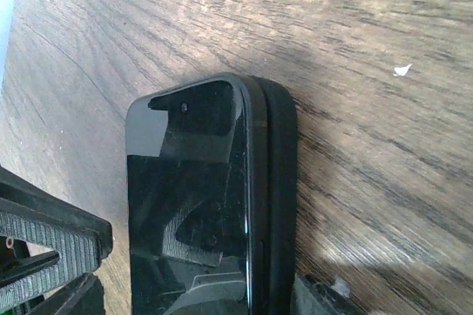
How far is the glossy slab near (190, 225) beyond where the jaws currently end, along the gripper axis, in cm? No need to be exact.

2 cm.

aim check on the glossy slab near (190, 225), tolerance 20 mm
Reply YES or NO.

YES.

